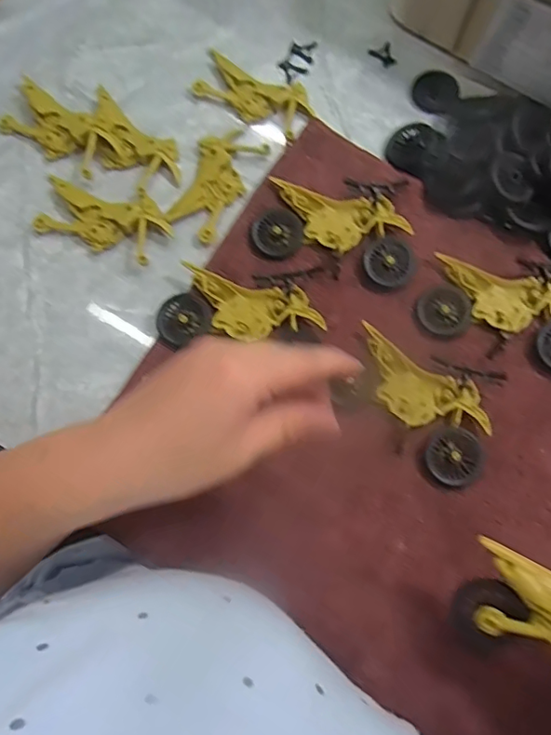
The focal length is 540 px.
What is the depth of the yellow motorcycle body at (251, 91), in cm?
43.7
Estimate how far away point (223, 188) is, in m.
0.408
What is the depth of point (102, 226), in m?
0.392
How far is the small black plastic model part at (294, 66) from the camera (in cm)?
44.3
